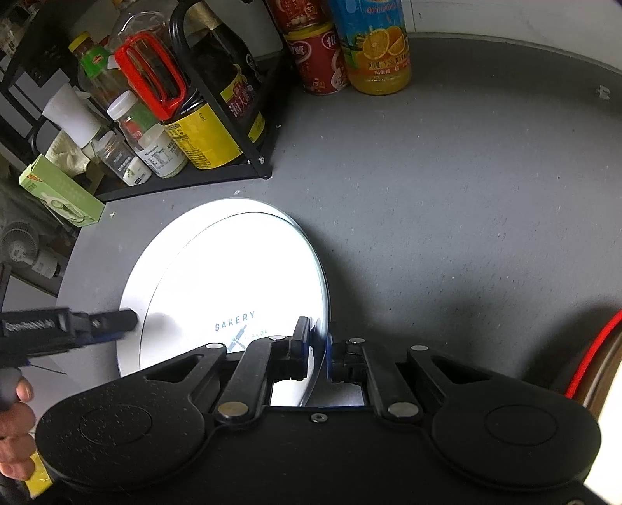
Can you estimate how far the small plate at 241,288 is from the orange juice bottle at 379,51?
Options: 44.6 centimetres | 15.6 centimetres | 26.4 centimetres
26.4 centimetres
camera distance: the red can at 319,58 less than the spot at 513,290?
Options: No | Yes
No
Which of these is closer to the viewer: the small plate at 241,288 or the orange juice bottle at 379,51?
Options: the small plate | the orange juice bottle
the small plate
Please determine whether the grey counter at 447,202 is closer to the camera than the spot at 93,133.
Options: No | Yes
Yes
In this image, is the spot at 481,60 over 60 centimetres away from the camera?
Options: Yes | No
No
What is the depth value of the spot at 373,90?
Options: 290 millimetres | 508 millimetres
290 millimetres
